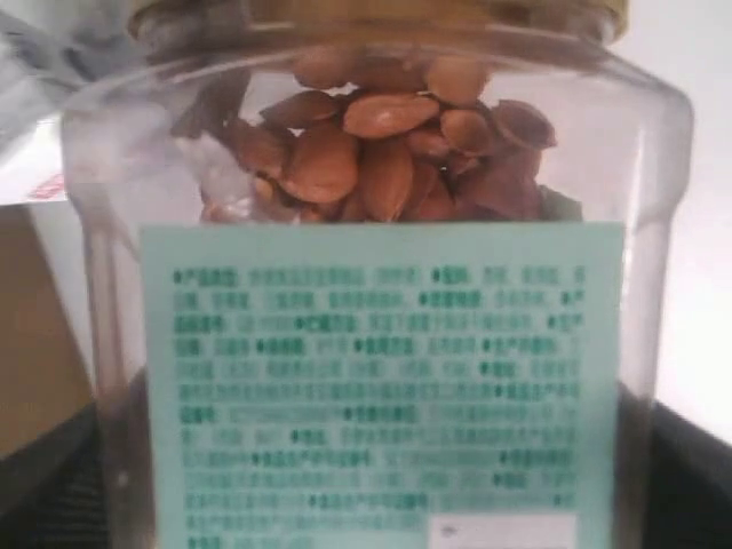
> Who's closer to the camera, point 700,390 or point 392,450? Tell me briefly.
Point 392,450 is in front.
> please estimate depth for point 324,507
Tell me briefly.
The depth is 2.4 in.
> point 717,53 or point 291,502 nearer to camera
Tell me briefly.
Point 291,502 is nearer.
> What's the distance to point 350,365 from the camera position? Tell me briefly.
Estimated at 2.4 in.
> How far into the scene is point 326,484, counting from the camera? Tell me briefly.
Roughly 2.4 in.
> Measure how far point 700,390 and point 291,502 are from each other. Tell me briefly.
My estimate is 10.3 in.
